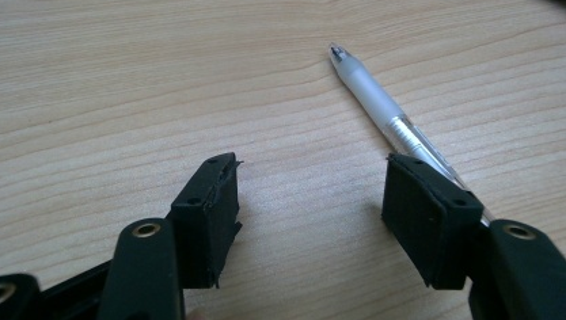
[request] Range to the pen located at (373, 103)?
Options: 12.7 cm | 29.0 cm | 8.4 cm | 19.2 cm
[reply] 12.7 cm
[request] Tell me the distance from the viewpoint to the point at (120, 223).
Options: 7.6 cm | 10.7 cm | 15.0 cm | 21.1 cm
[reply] 10.7 cm
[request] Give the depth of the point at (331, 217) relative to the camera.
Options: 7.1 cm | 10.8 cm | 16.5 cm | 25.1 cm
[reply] 10.8 cm
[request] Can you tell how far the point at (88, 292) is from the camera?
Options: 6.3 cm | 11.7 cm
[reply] 6.3 cm
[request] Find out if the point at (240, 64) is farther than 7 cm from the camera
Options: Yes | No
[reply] Yes
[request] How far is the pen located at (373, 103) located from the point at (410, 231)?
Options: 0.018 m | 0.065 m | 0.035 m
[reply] 0.065 m
